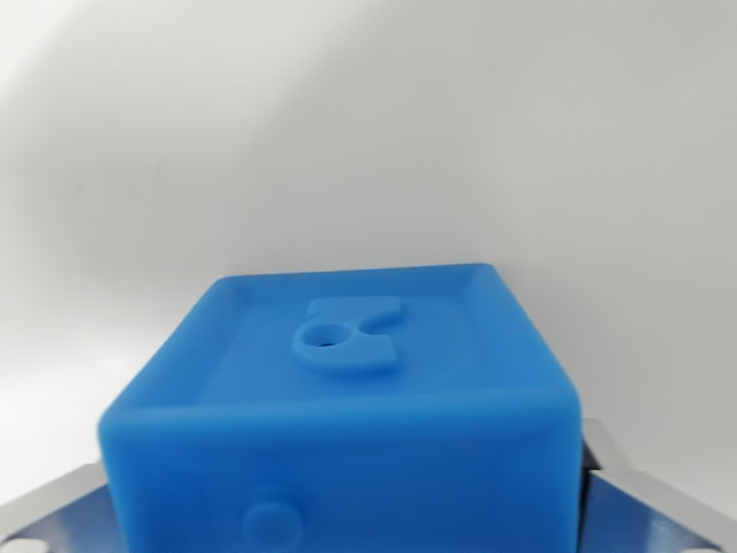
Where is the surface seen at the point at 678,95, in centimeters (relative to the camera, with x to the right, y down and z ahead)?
(5.2, -3.2, 10.2)

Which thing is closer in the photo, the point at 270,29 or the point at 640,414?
the point at 270,29

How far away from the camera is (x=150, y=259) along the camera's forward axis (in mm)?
110

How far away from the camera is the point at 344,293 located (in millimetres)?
107

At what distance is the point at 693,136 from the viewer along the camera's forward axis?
10.4cm

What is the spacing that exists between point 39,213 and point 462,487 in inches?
3.49

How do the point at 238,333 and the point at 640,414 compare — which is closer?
the point at 238,333

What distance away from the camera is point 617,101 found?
102 mm

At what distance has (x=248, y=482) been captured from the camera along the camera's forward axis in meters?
0.071

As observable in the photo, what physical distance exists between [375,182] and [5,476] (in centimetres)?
10.0

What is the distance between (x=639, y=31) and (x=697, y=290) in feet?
0.160

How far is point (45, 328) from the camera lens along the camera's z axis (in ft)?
0.374

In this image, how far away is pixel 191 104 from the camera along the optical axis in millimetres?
102

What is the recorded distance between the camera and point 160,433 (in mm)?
69

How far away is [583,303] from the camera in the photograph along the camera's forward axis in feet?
0.370

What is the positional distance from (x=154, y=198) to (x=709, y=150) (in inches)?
3.93

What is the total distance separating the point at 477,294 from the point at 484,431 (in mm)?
37

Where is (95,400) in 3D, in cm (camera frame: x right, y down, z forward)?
(-5.7, 2.5, 11.8)

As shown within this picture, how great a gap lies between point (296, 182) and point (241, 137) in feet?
0.040

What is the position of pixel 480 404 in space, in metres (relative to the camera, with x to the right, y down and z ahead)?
(0.012, 0.015, 0.070)
